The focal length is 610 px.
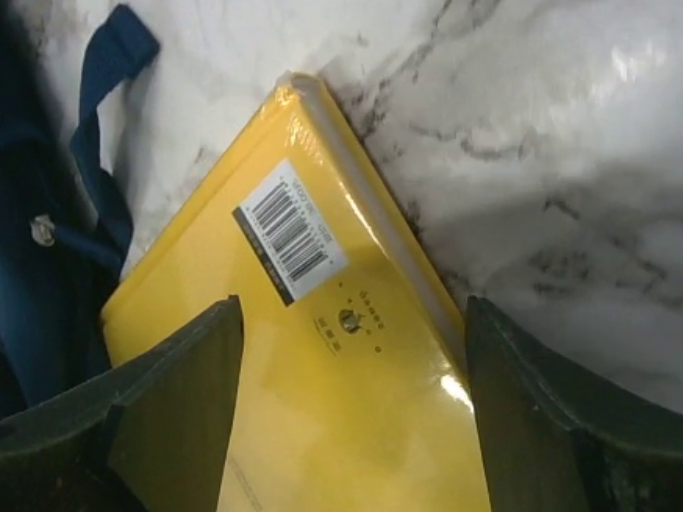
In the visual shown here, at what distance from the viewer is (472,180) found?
0.139 meters

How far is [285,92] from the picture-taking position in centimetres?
15.1

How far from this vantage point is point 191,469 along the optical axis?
0.356ft

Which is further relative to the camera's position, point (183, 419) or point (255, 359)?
point (255, 359)

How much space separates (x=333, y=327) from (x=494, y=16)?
89mm

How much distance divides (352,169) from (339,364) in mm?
56

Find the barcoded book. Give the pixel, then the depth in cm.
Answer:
[324,476], 19.6 cm

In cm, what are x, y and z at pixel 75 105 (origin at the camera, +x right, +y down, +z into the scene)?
(-11.5, -6.5, 26.7)

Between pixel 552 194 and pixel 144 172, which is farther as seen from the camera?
pixel 144 172

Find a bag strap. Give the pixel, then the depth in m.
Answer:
(91, 100), 0.224 m

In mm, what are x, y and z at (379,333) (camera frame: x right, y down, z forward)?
(10, 20, 157)

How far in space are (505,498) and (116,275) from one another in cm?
23.0

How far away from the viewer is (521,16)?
0.118m

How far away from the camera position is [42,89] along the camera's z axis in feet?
0.933

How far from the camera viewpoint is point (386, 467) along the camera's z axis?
0.172 metres

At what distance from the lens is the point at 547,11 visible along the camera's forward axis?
0.114m

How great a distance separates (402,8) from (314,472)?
0.465 ft

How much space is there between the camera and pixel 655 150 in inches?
4.30
